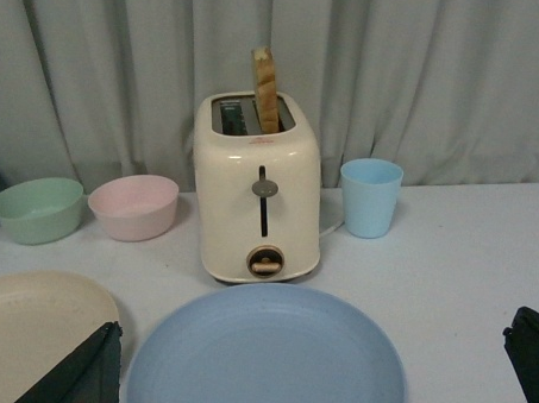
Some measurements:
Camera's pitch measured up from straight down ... 62°
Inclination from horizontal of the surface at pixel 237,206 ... 85°
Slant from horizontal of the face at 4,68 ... 84°
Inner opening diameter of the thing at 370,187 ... 7.3 cm
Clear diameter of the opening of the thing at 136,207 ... 10.6 cm
